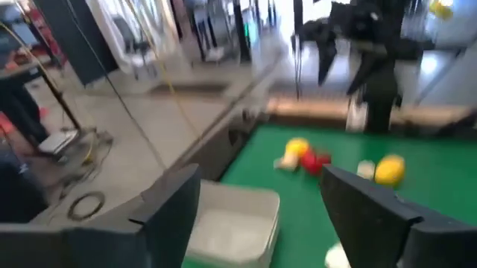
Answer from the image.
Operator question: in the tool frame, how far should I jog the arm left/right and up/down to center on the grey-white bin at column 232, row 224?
Go 2.9 cm left and 30.0 cm down.
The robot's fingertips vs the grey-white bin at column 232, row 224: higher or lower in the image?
The robot's fingertips are higher in the image.
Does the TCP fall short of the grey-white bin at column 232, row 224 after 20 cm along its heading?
yep
